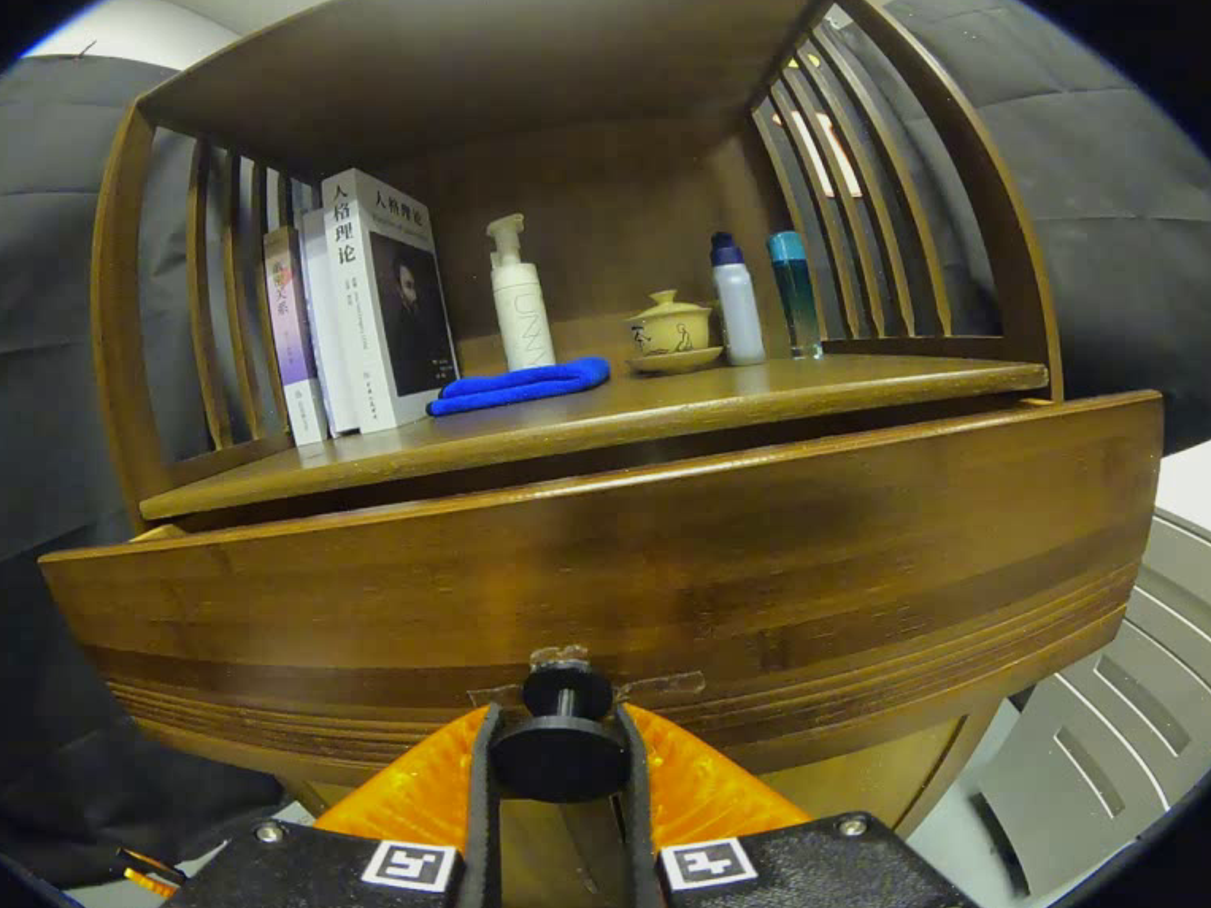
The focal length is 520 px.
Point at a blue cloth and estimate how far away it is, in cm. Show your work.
Pixel: (481, 392)
Edges: (434, 400), (609, 369)
Size in the image = sqrt((609 - 434)^2 + (400 - 369)^2) = 178 px
True size: about 17.1 cm
Depth = focal length * true size / size in the image = 520 * 17.1 / 178 = 50.0 cm
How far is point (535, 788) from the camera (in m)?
0.119
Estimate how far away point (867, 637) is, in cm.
15.5
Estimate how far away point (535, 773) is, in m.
0.120
